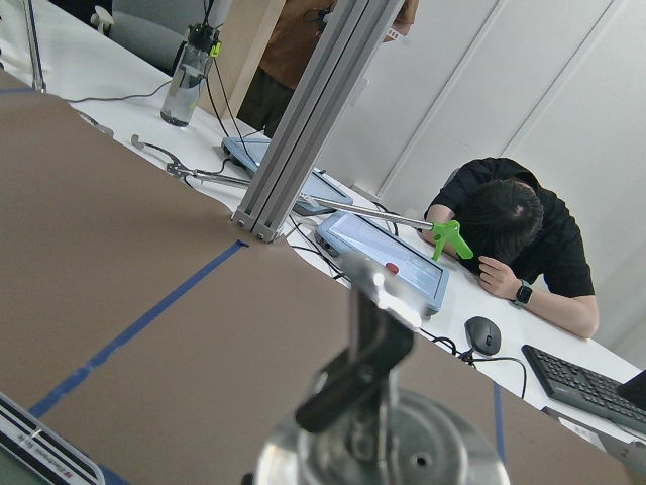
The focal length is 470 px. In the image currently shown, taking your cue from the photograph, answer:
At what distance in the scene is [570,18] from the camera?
211.4 cm

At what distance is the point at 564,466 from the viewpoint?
57.5 cm

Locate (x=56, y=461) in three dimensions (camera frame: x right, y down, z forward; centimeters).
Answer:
(-16.4, 13.4, 28.3)

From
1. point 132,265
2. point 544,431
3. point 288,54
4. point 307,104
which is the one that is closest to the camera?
point 132,265

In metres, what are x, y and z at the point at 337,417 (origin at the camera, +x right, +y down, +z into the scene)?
(0.005, 0.072, 0.189)

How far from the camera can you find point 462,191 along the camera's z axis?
53.11 inches

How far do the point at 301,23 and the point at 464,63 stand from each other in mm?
1111

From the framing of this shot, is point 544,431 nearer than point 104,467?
No

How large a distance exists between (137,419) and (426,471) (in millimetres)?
259

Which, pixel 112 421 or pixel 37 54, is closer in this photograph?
pixel 112 421

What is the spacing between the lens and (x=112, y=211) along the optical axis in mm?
548

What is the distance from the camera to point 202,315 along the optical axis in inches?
18.89

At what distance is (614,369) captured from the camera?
1205 mm

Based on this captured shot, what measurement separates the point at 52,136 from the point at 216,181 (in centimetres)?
34.8

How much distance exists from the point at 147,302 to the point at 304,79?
0.310m

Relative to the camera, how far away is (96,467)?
0.292 metres

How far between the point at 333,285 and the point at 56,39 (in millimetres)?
1047

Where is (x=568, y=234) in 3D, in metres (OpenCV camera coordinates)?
(0.701, -0.017, 1.338)

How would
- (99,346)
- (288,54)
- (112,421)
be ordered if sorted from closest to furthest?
(112,421) → (99,346) → (288,54)

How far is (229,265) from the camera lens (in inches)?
22.58

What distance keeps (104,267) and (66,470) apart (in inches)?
8.92

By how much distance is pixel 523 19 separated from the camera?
2.165m

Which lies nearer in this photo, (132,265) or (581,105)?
(132,265)
